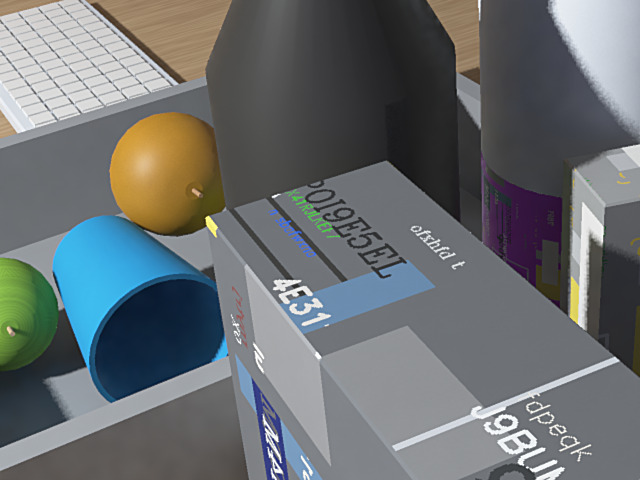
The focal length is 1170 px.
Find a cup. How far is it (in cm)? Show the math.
Pixel: (148, 320)
Endpoints: (70, 322), (201, 272)
Span in pixels = sqrt((201 - 70)^2 + (322 - 272)^2) = 140 px
Real span: about 7.5 cm
Depth = focal length * real span / span in pixels = 1170 * 7.5 / 140 = 62.7 cm
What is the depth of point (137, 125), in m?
0.658
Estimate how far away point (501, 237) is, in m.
0.501
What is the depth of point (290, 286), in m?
0.316
